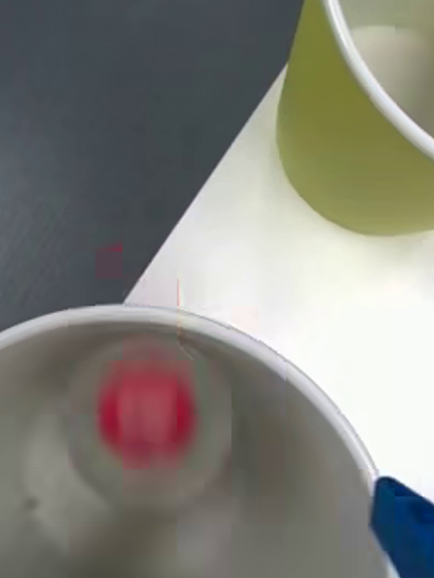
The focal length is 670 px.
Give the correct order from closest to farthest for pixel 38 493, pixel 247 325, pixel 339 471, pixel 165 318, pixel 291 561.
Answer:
pixel 165 318 → pixel 339 471 → pixel 291 561 → pixel 38 493 → pixel 247 325

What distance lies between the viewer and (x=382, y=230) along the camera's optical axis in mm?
457

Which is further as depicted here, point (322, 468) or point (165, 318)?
point (322, 468)

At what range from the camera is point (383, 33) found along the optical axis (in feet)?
1.70

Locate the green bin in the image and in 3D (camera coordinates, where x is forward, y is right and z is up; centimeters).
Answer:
[370,172], at (33.6, 7.4, 5.6)

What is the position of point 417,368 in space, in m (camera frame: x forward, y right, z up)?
(0.497, 0.143, -0.058)

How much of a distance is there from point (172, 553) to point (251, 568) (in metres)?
0.07

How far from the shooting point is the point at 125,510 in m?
0.45

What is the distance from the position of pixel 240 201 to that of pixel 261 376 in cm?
22.6

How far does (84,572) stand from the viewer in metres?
0.40

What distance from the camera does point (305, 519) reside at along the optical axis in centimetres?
33.5

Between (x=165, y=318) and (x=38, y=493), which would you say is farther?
(x=38, y=493)

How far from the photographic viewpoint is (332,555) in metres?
0.30

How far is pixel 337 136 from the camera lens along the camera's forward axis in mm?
336

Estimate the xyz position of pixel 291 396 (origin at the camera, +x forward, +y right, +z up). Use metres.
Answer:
(0.277, 0.030, -0.044)

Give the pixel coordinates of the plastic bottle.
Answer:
(147,412)

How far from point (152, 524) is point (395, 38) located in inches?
15.55

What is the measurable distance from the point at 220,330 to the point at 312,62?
14.4 cm

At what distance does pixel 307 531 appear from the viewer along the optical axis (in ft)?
1.09
